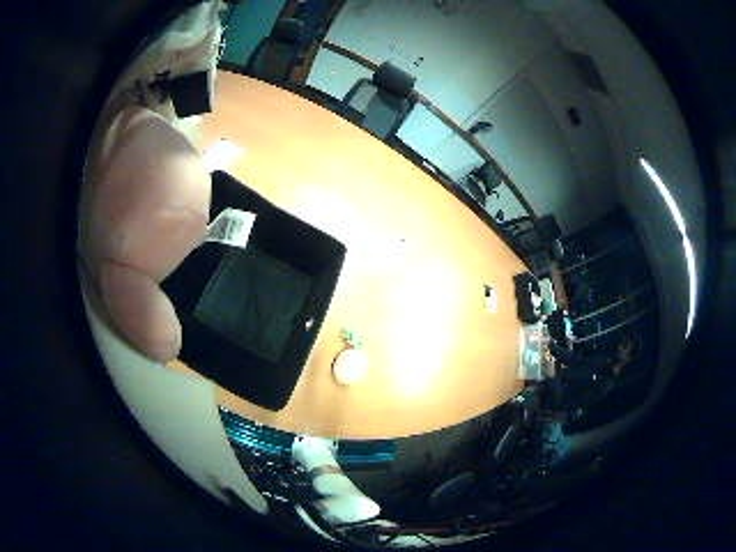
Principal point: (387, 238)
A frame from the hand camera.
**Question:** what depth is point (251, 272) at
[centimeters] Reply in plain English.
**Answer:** The depth is 38.8 centimeters.

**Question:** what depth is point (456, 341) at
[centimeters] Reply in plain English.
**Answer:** The depth is 66.8 centimeters.

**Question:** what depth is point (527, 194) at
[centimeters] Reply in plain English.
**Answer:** The depth is 258.9 centimeters.

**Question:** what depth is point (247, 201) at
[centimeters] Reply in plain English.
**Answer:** The depth is 25.1 centimeters.

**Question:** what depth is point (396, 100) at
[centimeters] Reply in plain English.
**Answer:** The depth is 95.6 centimeters.

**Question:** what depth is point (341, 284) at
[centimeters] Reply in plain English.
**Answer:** The depth is 52.8 centimeters.

